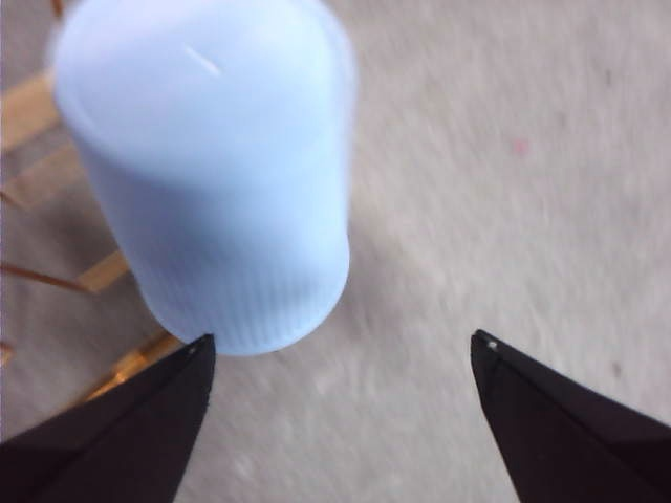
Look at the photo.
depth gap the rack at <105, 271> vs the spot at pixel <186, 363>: 11.4 centimeters.
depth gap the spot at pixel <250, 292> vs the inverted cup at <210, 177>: 4.5 centimeters.
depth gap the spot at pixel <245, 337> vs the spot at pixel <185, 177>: 6.6 centimeters.
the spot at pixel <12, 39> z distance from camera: 25.0 centimeters.
